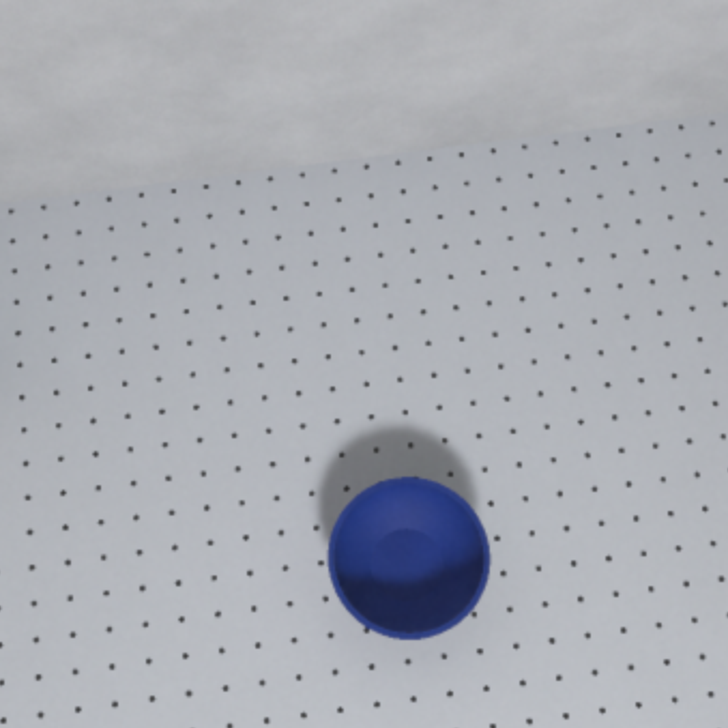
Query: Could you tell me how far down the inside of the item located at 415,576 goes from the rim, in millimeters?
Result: 27
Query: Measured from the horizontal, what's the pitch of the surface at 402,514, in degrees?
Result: 38
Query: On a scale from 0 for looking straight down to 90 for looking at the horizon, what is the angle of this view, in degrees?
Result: 18
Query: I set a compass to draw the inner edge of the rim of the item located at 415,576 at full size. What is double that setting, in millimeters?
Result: 78
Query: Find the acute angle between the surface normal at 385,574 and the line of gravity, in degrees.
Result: 1
